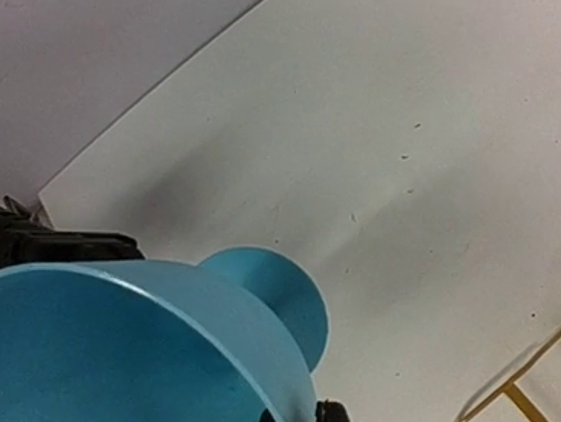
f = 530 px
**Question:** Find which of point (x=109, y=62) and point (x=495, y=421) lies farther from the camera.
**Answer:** Farther: point (x=109, y=62)

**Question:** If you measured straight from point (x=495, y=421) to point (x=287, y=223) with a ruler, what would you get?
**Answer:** Somewhere around 27.8 cm.

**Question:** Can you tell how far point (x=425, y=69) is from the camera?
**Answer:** That's 56.0 cm.

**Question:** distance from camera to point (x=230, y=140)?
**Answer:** 59.8 cm from the camera.

